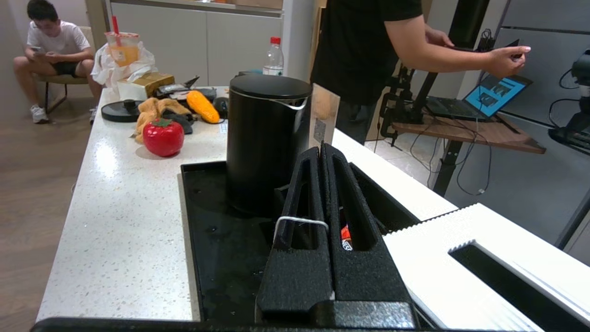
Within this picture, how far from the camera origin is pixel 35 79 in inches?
103.29

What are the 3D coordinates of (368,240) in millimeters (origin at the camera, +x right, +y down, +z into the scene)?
(21, 22, 85)

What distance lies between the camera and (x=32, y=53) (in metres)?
2.498

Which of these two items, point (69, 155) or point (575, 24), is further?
point (69, 155)

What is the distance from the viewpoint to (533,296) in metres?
0.166

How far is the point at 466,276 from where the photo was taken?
170 millimetres

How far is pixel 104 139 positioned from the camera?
65.2cm

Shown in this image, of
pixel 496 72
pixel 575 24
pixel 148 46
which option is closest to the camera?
pixel 496 72

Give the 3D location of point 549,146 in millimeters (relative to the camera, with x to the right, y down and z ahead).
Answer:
(998, -71, 1143)

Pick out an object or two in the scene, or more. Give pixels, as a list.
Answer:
- string (300, 220)

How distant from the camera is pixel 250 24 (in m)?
1.936

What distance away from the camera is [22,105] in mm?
2735

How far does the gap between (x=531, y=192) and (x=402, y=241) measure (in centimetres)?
137.7

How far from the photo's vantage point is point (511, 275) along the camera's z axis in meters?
0.177

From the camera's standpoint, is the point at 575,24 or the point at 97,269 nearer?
the point at 97,269

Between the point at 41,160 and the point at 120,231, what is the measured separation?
2.387 m

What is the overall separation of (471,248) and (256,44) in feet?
6.687

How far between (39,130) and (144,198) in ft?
9.791
